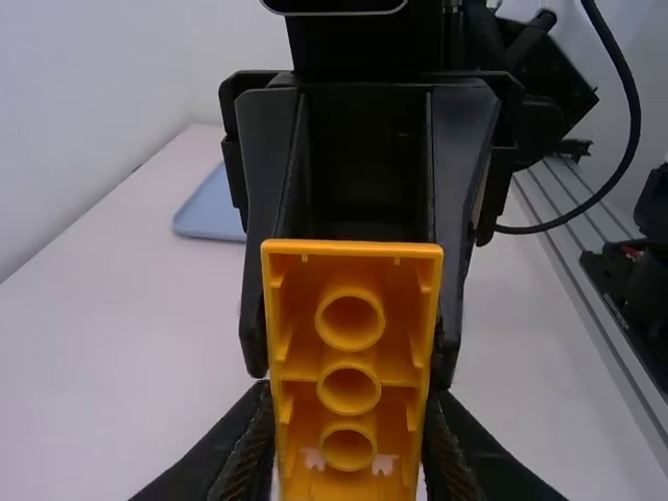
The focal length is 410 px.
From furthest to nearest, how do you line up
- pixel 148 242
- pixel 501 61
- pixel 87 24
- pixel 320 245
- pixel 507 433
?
pixel 87 24 → pixel 148 242 → pixel 507 433 → pixel 501 61 → pixel 320 245

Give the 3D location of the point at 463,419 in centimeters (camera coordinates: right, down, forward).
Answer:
(2.1, 2.9, 7.2)

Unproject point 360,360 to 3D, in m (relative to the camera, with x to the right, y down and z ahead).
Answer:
(0.004, 0.022, 0.083)

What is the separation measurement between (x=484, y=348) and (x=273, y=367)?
38.5cm

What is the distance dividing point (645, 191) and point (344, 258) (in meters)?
0.39

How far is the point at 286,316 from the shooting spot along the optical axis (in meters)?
0.09

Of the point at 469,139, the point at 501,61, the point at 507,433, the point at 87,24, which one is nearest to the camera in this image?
the point at 469,139

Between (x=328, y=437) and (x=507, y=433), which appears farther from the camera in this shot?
(x=507, y=433)

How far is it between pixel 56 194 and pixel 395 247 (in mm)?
638

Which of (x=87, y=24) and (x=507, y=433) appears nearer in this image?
(x=507, y=433)

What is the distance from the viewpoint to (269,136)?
0.10 metres

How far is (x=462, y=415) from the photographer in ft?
0.24

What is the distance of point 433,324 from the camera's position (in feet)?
0.26

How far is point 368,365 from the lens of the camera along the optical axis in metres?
0.08

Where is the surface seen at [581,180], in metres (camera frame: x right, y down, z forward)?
(0.429, -0.134, 0.726)

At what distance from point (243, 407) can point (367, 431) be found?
2.9cm

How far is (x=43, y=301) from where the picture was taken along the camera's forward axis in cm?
43.5

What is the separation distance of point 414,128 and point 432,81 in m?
0.01

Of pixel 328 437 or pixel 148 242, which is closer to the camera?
pixel 328 437

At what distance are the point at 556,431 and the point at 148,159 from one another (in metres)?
0.76

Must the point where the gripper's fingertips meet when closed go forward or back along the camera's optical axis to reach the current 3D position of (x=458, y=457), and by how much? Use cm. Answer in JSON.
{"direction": "back", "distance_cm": 3.1}

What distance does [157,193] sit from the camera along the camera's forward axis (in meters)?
0.64

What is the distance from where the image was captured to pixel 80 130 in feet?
1.94

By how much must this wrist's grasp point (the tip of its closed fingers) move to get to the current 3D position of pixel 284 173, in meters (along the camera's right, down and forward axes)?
(-0.015, -0.054, 0.004)

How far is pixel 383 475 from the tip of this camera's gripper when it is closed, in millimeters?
20

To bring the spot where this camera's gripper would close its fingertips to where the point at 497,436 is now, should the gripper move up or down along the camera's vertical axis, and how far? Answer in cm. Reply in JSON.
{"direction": "down", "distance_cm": 12.0}

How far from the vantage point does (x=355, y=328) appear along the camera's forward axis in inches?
3.25
